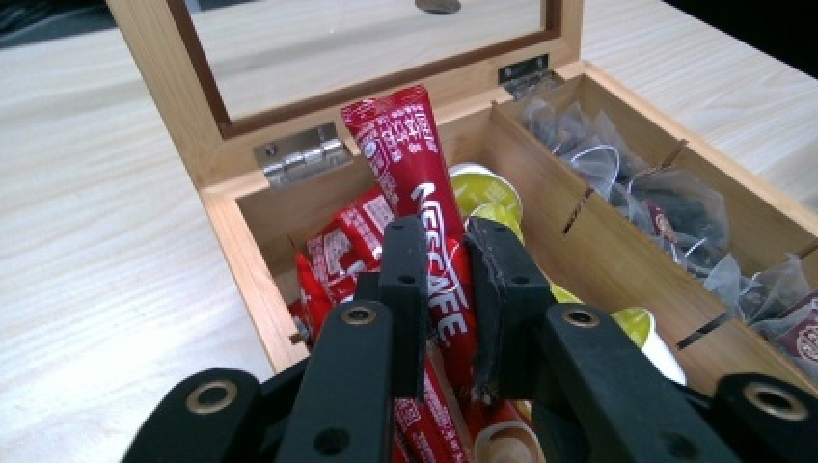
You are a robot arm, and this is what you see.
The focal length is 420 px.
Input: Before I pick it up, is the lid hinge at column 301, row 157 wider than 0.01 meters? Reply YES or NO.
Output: YES.
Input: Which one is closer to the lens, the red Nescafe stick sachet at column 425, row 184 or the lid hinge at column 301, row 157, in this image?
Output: The red Nescafe stick sachet.
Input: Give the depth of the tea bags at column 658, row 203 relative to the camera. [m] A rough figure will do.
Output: Around 0.20 meters.
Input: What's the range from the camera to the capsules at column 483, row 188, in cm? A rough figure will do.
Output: Around 21 centimeters.
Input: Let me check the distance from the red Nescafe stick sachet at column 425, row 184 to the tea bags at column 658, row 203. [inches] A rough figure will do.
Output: Around 6 inches.
